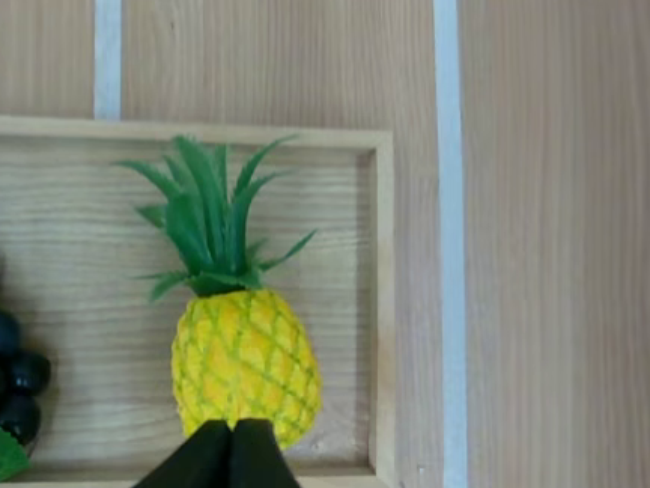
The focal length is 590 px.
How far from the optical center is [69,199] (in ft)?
0.843

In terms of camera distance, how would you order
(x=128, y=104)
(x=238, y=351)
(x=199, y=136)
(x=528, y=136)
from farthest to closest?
(x=528, y=136) → (x=128, y=104) → (x=199, y=136) → (x=238, y=351)

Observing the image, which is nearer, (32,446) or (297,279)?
(32,446)

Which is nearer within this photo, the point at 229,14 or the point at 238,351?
the point at 238,351

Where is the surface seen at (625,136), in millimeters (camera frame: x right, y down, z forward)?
(153, -55, 306)

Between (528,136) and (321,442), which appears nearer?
(321,442)

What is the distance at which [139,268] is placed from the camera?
0.259 m

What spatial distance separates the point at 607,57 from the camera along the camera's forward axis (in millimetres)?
309

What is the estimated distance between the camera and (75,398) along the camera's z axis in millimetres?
249

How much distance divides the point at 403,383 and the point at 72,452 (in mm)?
154

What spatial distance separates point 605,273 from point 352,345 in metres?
0.136

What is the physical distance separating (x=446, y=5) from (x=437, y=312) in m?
0.153

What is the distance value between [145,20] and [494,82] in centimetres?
17.2

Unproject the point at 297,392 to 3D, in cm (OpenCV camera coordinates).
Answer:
(-1.0, 5.5, 21.3)

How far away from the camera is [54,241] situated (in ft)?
0.834

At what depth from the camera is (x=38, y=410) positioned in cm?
22.5

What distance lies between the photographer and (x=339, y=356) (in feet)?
0.877

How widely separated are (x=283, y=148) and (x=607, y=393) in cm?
20.1

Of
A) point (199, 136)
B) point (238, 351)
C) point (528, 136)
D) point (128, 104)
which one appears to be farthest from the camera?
point (528, 136)

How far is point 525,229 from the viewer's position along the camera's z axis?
0.965 ft

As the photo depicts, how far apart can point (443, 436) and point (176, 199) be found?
171mm

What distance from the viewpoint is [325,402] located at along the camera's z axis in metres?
0.264

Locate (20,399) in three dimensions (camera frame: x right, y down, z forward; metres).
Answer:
(-0.120, 0.061, 0.221)
